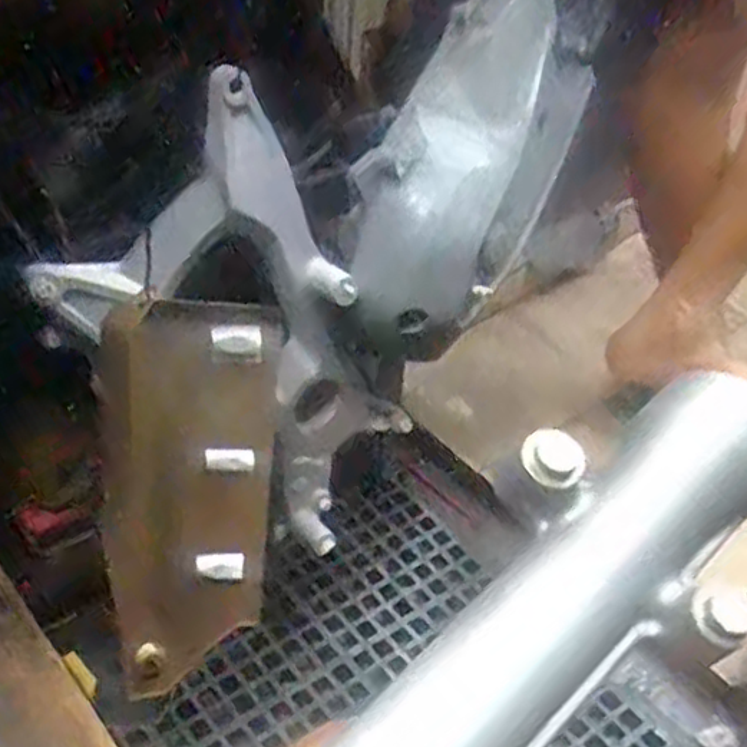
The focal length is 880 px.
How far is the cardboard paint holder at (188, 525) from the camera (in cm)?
69.6
